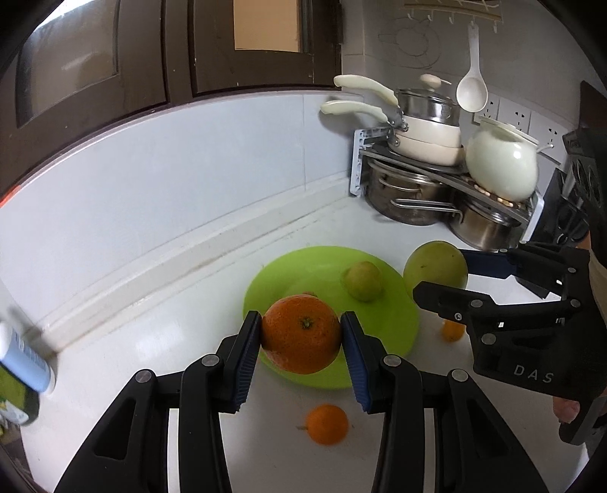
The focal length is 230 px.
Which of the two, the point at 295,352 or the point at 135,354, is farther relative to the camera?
the point at 135,354

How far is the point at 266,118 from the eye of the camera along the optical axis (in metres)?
0.331

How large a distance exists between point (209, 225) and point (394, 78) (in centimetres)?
53.6

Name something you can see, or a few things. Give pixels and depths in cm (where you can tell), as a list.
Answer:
- white jar (500, 162)
- lime-green plate (303, 269): 34.7 cm
- small yellow-green fruit (362, 280): 28.4 cm

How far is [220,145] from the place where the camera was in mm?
308

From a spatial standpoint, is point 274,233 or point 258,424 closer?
point 258,424

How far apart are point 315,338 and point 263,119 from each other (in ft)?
1.161

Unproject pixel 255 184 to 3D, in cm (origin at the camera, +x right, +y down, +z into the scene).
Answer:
(-8.0, -12.5, 38.8)

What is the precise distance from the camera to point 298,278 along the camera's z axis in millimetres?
338

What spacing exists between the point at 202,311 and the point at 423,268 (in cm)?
28.1

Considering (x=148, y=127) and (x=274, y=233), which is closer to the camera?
(x=148, y=127)

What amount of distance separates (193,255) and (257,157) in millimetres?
193

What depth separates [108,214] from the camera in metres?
0.235

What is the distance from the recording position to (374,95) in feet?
1.421

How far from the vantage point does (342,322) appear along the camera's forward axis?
112mm

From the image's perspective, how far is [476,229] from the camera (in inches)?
14.72

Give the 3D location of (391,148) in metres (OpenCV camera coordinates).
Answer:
(0.193, -0.232, 0.433)

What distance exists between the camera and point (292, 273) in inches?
13.34
